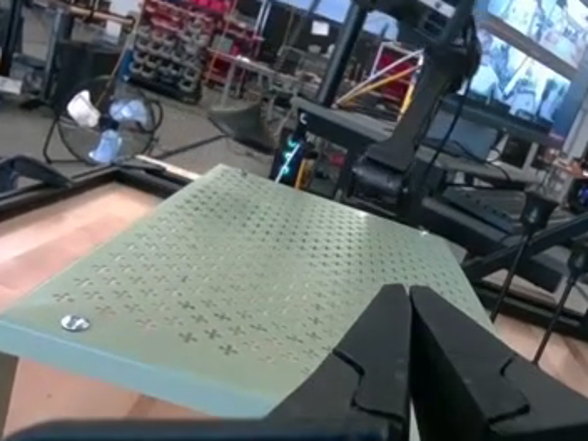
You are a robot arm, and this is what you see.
[request] Report the point-to-point distance between the spot at pixel (314, 276) and the spot at pixel (107, 60). Answer in metres.
[reply] 3.674m.
[request] Which is the more faraway one, the spot at pixel (401, 301) or the spot at pixel (107, 60)?
[reply] The spot at pixel (107, 60).
[request] For this image, determine the depth of the spot at pixel (206, 363). Answer in metres.
[reply] 0.227m.
[request] How far does the spot at pixel (361, 336) lie from the point of view of this shot (metres)?
[reply] 0.080m.
[request] Estimate the camera's range to the spot at pixel (314, 276). Answer in metres.
[reply] 0.336m.
[request] How far away from the viewer does the spot at pixel (496, 400) sit (metres)?
[reply] 0.060m.
[request] Tell me the distance from the camera to the spot at pixel (398, 131). Answer in metres.
[reply] 0.697m.
